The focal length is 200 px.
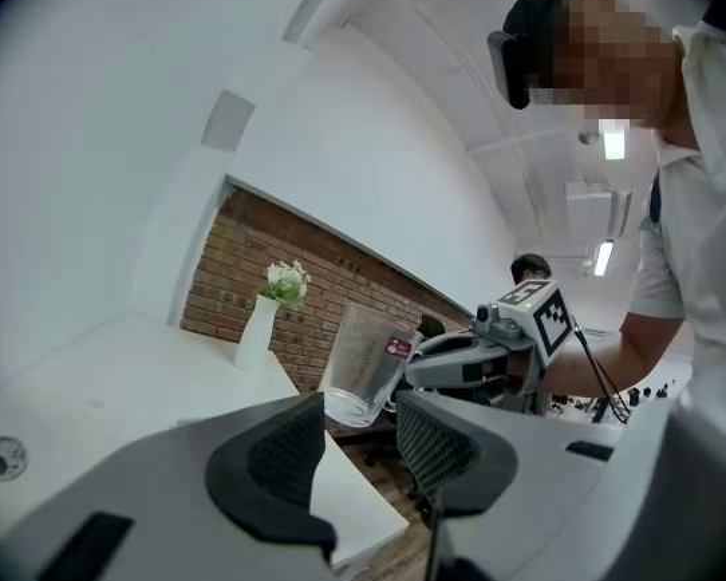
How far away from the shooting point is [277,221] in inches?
38.60

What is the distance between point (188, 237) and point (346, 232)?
743 millimetres

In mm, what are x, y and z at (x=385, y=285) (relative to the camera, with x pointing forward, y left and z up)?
(1478, -162, 35)

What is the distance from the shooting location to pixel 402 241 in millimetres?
1357

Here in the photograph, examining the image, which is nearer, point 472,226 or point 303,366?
point 303,366

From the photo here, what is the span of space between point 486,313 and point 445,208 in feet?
5.733

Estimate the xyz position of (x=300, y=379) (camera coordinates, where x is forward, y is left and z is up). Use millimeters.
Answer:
(1145, 383, -547)

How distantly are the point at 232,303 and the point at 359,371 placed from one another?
0.970 meters

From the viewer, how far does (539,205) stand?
86.91 inches

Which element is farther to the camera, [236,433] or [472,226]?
[472,226]

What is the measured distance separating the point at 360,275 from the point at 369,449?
1.457 metres

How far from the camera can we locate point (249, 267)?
925 mm

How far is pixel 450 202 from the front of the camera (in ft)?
5.677

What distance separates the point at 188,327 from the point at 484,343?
1.126 m

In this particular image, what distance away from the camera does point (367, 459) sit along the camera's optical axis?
1266 millimetres

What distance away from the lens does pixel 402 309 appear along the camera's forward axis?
5.334 ft

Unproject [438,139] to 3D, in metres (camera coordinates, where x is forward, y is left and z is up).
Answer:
(1.579, -0.700, 1.403)

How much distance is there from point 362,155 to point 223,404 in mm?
1317

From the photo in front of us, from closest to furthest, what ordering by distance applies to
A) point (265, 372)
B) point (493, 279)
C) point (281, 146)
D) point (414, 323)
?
1. point (265, 372)
2. point (281, 146)
3. point (414, 323)
4. point (493, 279)

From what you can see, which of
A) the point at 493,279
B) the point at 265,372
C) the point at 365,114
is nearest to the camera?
the point at 265,372

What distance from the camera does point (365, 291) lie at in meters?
1.370

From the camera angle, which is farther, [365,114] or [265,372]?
[365,114]

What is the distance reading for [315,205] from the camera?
0.951m
